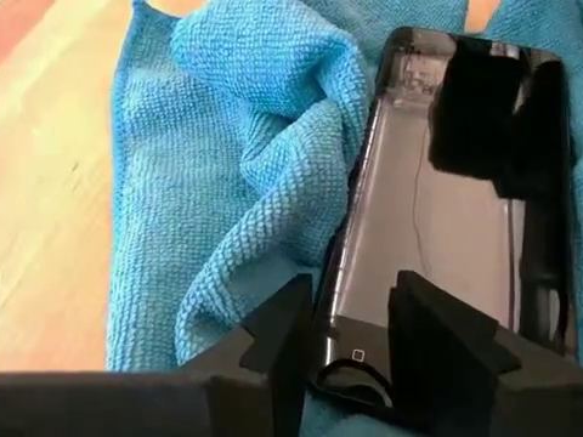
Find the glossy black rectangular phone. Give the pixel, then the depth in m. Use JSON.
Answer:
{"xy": [451, 219], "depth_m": 0.126}

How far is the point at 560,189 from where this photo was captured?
127 millimetres

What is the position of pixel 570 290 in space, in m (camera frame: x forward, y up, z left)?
(0.112, -0.022, -0.084)

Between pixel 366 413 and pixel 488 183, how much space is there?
0.278 ft

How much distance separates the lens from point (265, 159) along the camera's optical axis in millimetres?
124

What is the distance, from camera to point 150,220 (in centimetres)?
12.5

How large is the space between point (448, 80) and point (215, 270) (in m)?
0.11

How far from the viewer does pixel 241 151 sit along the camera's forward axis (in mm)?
140

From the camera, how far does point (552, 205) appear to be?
0.12 metres

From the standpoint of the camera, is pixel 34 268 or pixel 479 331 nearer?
pixel 479 331

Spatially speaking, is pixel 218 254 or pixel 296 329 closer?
pixel 296 329

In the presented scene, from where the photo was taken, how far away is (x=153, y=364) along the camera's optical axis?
105 millimetres

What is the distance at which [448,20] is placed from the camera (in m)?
0.17

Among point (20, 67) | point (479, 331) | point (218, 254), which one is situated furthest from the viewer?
point (20, 67)

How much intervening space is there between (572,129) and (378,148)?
7.4cm

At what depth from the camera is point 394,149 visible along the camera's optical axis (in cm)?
13.7

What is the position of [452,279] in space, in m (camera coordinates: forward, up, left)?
(0.117, -0.019, -0.049)

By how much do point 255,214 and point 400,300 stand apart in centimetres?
4.4
